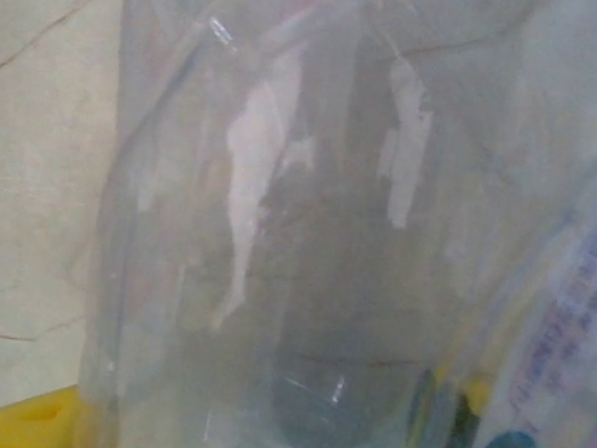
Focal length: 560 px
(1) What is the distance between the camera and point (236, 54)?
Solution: 3.6in.
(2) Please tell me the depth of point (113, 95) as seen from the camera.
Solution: 3.9in.
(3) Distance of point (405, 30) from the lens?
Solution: 3.3in.
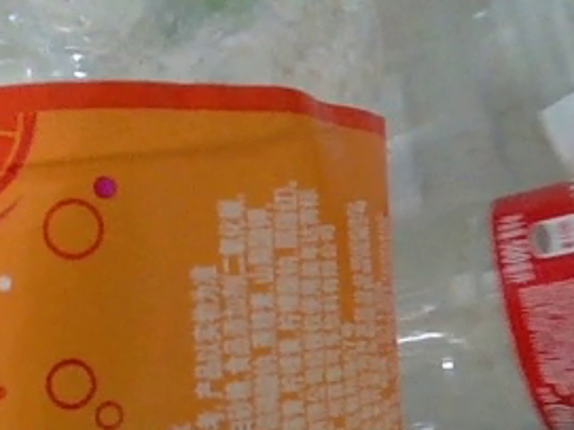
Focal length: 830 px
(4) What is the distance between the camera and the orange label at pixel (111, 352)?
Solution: 2.3in.
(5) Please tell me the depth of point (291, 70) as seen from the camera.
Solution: 2.8in.
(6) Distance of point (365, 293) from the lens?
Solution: 2.9in.
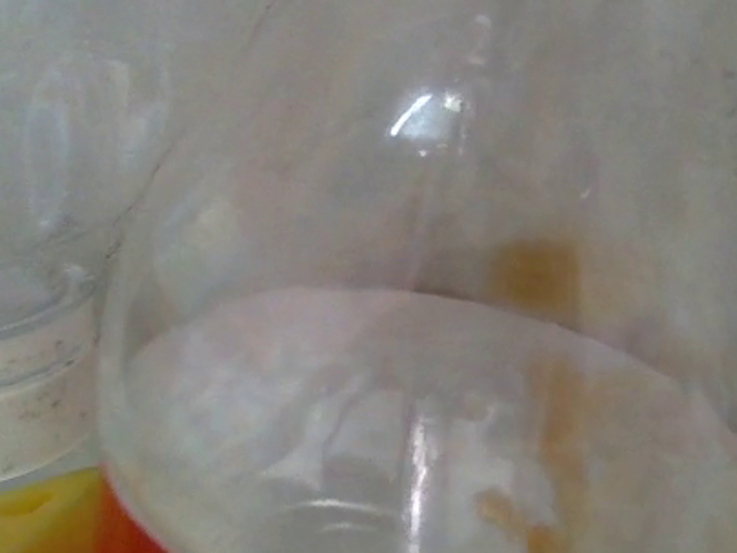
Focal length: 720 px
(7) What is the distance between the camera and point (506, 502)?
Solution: 2.7in.
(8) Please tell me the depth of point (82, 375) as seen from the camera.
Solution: 4.3in.
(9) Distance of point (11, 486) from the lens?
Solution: 4.3in.
